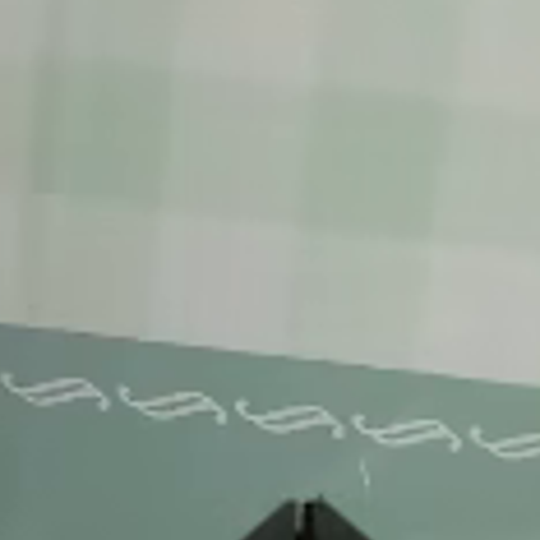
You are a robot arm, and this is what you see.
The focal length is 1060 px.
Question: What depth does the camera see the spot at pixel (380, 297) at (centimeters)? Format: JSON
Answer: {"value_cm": 32.2}

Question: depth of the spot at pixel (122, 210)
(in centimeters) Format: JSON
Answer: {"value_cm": 32.2}

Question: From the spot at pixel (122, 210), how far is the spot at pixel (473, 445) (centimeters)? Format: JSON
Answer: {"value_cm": 13.0}

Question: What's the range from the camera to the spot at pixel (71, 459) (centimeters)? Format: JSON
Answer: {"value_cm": 33.3}

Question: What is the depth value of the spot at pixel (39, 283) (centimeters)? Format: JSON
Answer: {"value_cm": 32.5}

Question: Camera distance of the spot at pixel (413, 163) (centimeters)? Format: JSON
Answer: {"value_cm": 31.7}

